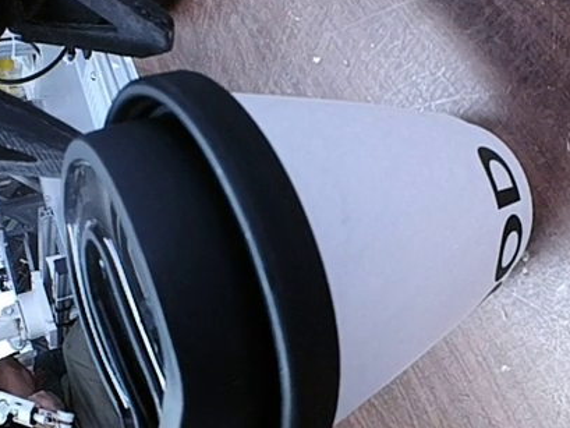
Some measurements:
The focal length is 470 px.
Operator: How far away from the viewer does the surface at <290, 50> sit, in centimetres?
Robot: 21.5 centimetres, roughly.
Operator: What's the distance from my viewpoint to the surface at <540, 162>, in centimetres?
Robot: I'd estimate 13.2 centimetres.
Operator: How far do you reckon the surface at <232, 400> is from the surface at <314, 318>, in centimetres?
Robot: I get 1.9 centimetres.
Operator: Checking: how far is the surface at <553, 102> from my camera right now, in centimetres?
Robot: The camera is 12.4 centimetres from the surface at <553, 102>.
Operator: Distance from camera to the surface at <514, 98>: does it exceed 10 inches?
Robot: Nope
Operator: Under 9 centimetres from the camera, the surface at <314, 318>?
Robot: Yep
